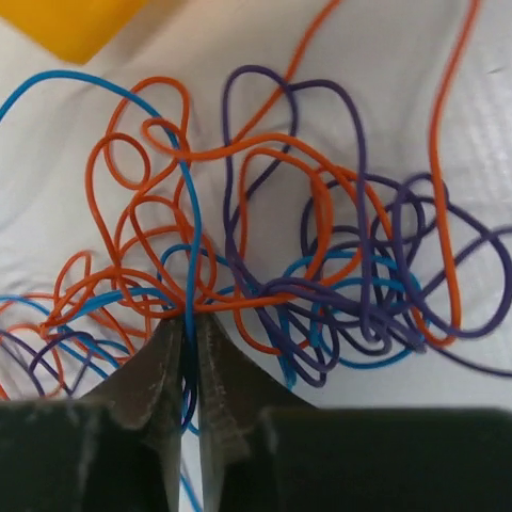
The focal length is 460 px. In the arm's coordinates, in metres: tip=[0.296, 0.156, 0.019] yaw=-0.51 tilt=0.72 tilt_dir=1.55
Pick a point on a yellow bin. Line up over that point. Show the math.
Yellow bin: pixel (73, 26)
Where the gripper would land: (198, 307)
Error right in the image ~ -0.017 m
Error up in the image ~ 0.082 m
Image right, in the arm's axes = (cos(yaw), sin(yaw)) = (cos(-0.51), sin(-0.51)) = (0.873, -0.488)
Image up, in the arm's axes = (-sin(yaw), cos(yaw)) = (0.488, 0.873)
Move = error right * image right + error up * image up = -0.017 * (0.873, -0.488) + 0.082 * (0.488, 0.873) = (0.025, 0.080) m
Goal = tip + move = (0.296, 0.156) + (0.025, 0.080) = (0.321, 0.236) m
Distance to move = sqrt(0.025**2 + 0.080**2) = 0.084 m
Lined up before moving (within 0.02 m)? 0.084 >= 0.02, so no
